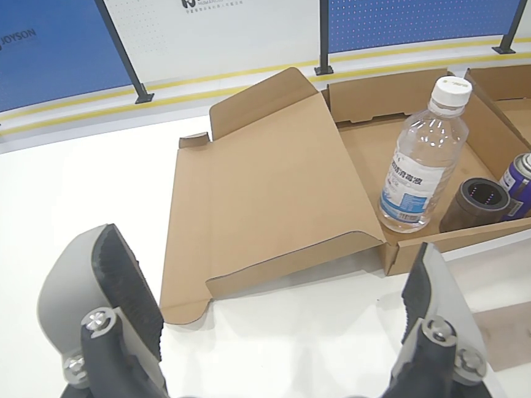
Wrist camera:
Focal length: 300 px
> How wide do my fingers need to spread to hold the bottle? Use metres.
0.062m
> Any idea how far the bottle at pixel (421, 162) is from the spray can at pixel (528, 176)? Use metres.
0.115m
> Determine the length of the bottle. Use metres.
0.182m
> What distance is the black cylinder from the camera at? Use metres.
0.327m
